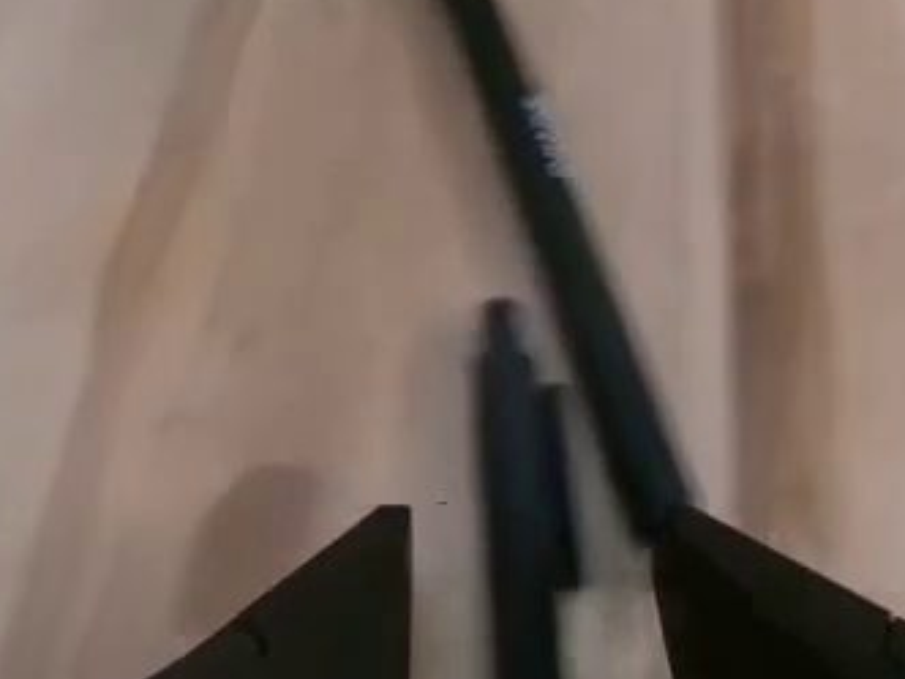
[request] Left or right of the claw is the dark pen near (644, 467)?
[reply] Right
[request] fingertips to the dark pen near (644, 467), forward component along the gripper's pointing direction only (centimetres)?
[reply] 1.2cm
